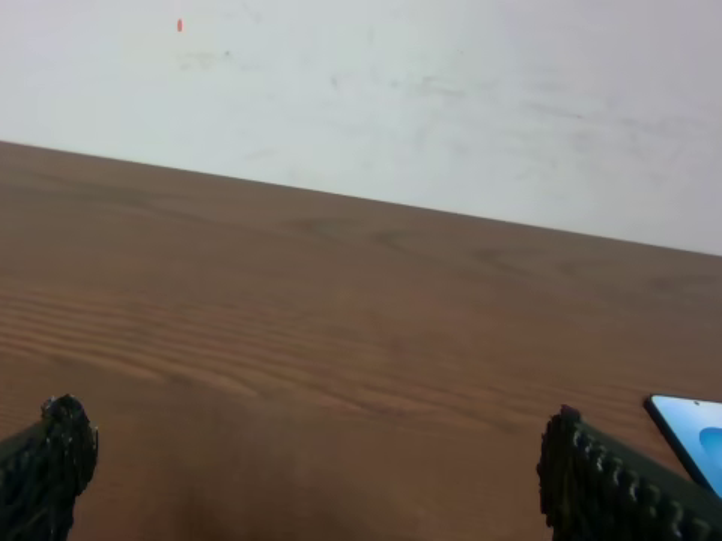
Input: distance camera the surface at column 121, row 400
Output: I'd say 0.293 m.
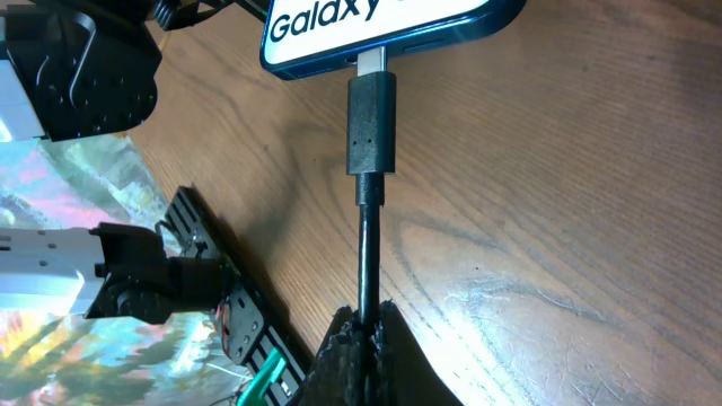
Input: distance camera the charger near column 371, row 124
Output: I'd say 0.092 m.
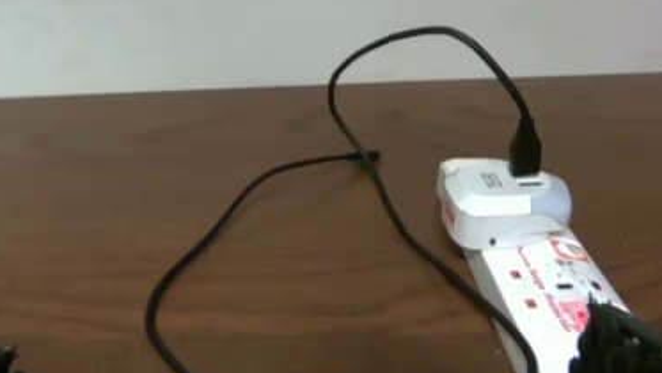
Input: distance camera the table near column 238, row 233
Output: I'd say 0.401 m.
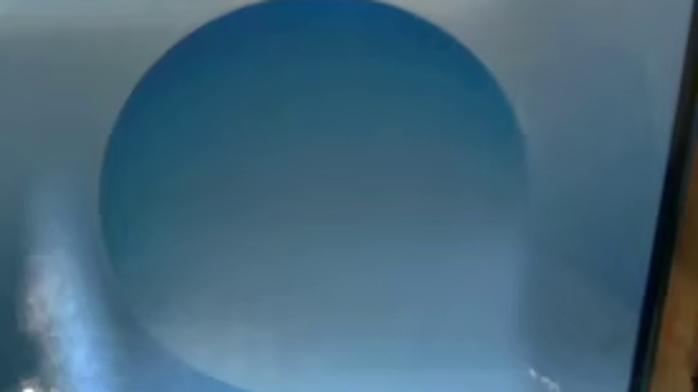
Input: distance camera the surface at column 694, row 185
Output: I'd say 0.099 m.
